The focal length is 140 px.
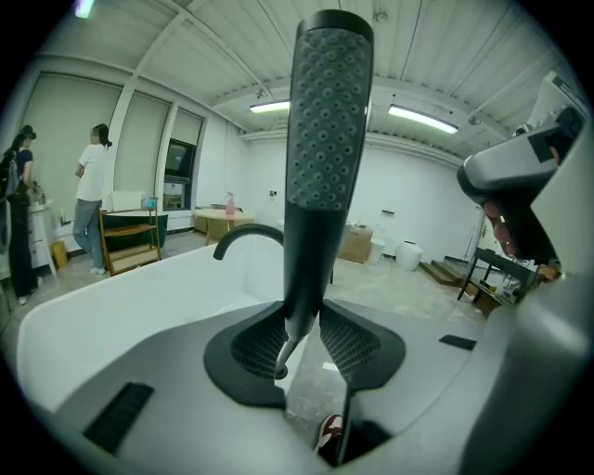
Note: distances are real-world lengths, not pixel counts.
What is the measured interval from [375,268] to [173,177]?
163.89 inches

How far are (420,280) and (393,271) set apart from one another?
0.509 meters

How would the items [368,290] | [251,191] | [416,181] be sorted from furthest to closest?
[251,191]
[416,181]
[368,290]

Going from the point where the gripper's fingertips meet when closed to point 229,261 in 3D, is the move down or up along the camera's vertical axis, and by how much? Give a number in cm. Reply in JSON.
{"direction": "down", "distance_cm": 12.7}

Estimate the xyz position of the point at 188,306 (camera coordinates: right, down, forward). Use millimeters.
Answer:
(-593, 384, 601)

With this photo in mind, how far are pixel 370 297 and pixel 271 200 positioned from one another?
10.171 feet

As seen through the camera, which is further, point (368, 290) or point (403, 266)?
point (403, 266)

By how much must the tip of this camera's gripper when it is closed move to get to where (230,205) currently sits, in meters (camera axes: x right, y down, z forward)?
(-0.637, -0.338, 1.109)

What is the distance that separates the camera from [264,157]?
3.426 m

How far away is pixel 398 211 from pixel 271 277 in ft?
10.062

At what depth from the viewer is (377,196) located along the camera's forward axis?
2809 mm

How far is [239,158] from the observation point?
3358 millimetres

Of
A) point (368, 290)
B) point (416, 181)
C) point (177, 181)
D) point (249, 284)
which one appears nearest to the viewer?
point (249, 284)

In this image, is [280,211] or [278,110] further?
[280,211]

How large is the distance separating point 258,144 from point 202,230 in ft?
8.928

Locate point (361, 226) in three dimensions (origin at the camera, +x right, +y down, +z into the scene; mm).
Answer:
(1156, -168, 2440)

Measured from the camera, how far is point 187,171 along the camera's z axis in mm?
2347

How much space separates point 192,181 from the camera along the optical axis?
2.493 m

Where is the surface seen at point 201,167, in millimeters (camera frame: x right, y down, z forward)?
(-2046, -1459, 2469)

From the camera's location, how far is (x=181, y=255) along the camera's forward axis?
60.9 cm

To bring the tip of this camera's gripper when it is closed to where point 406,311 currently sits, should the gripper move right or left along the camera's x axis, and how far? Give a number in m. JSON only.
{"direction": "right", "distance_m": 1.160}

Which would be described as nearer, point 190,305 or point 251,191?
point 190,305

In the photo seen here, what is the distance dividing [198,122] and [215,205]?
1973 millimetres

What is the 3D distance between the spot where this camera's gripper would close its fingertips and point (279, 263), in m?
1.018

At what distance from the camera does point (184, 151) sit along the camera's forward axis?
6.932ft

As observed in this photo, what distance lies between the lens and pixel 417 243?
8.834ft

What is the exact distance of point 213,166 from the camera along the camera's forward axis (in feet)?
8.895
